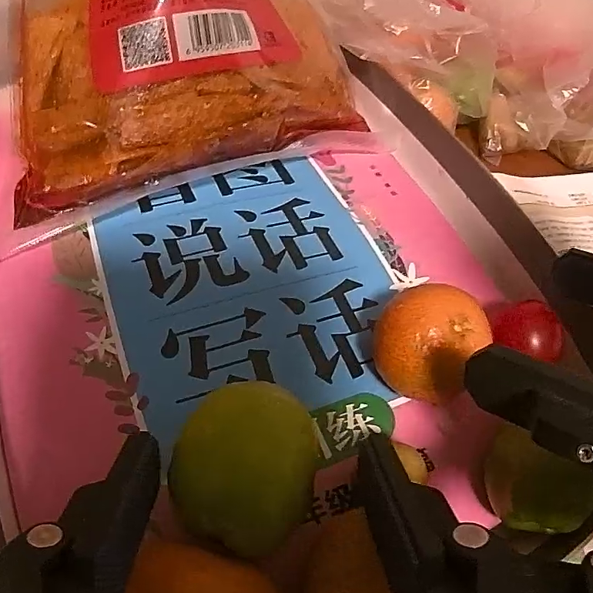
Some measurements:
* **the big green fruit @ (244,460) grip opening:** 4 centimetres
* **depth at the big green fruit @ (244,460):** 11 centimetres
